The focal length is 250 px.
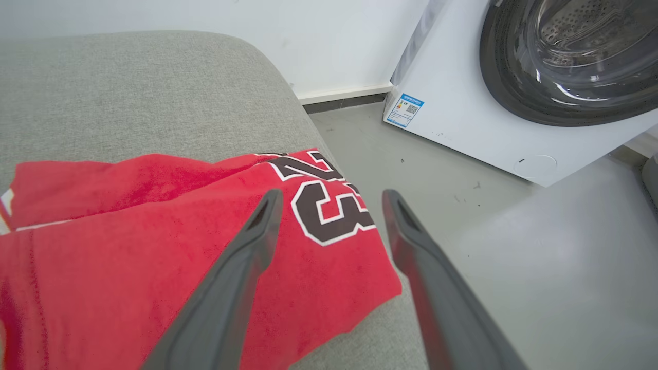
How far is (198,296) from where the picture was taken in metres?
0.06

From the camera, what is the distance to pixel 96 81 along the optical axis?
0.21 meters

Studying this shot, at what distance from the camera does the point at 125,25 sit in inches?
15.92

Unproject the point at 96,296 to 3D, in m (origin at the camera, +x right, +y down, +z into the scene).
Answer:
(-0.098, 0.049, 0.102)

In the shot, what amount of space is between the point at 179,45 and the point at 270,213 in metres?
0.29

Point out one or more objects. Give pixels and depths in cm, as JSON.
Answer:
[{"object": "pale grey floor", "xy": [462, 221], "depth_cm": 71.9}, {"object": "white front-loading washing machine", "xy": [462, 118], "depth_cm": 81.4}]

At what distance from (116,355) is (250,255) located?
78mm

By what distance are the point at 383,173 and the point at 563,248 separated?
611 mm

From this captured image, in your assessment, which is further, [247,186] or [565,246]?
[565,246]

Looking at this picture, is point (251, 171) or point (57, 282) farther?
point (251, 171)

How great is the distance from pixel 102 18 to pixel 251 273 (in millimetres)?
540

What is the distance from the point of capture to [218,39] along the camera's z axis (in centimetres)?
31.8

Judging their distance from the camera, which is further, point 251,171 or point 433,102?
point 433,102

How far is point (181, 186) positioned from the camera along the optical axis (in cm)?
16.4

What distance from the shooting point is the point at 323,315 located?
0.14m

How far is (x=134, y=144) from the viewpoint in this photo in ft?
0.61

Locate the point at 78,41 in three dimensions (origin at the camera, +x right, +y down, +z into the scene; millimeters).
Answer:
(-256, -144, 243)

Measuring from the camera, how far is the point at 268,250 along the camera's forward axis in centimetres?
8.7
